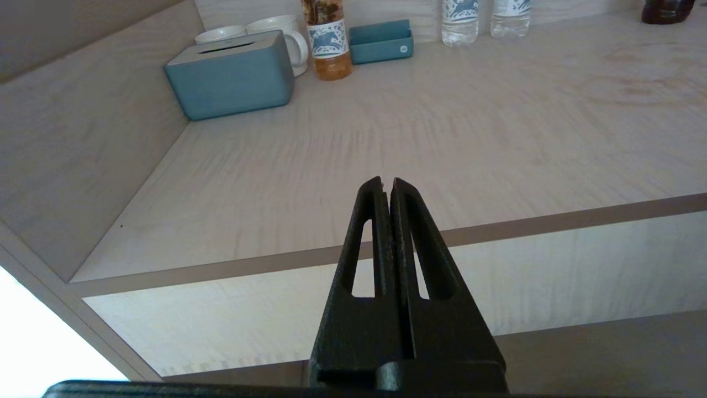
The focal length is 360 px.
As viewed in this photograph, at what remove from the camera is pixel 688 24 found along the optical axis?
1.880 feet

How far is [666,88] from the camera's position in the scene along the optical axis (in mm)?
427

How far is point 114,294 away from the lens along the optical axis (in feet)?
1.04

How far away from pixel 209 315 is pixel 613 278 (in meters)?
0.37

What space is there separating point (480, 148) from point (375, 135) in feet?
0.41

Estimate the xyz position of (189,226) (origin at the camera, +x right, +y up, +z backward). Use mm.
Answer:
(-163, -22, -356)

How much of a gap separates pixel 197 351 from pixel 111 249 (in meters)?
0.13

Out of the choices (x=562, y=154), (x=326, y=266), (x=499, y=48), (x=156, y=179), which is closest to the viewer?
(x=326, y=266)

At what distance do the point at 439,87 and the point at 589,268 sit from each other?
32.0 cm

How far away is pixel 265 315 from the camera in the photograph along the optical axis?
33.4cm

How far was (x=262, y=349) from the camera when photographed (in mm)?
369

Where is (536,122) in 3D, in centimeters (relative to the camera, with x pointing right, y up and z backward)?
(21.0, 9.3, -41.1)

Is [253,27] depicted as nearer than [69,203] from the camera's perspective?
No

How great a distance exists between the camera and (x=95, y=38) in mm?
407

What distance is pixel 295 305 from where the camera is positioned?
32.6 centimetres

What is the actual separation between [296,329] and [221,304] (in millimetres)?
75

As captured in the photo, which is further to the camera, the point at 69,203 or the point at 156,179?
the point at 156,179

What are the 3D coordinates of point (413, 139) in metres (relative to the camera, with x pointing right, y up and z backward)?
(0.070, 0.076, -0.423)

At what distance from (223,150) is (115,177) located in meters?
0.13

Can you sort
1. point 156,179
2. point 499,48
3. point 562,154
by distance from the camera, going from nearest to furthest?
1. point 562,154
2. point 156,179
3. point 499,48

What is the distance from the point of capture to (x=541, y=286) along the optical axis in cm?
32.8

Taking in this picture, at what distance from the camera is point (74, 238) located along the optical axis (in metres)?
0.33

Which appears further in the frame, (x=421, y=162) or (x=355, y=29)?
(x=355, y=29)
